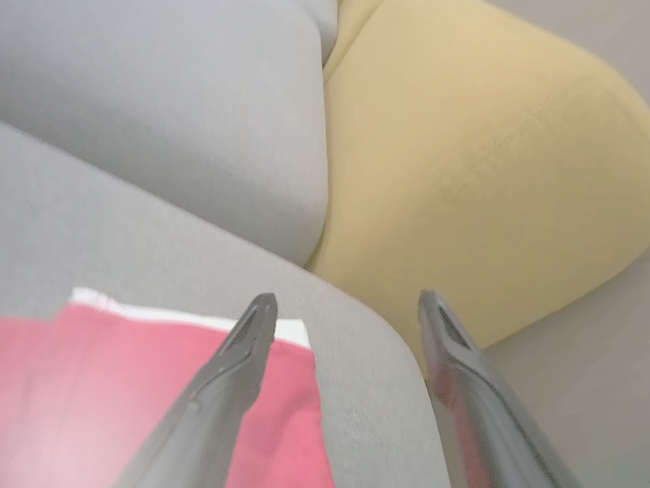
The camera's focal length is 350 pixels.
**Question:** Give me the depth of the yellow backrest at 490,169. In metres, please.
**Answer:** 0.360 metres.

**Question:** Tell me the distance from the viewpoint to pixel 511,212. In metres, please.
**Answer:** 0.374 metres.

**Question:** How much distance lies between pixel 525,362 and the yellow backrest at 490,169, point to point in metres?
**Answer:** 0.317 metres.

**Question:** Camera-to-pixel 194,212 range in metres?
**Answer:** 0.432 metres.

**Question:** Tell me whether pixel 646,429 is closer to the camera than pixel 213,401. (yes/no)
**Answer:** No.

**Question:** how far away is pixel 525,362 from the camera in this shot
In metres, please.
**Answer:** 0.497 metres.

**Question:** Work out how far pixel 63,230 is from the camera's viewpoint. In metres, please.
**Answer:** 0.232 metres.

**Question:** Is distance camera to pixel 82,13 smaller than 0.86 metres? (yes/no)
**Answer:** Yes.

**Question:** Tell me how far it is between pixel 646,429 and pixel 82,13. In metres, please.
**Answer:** 0.814 metres.

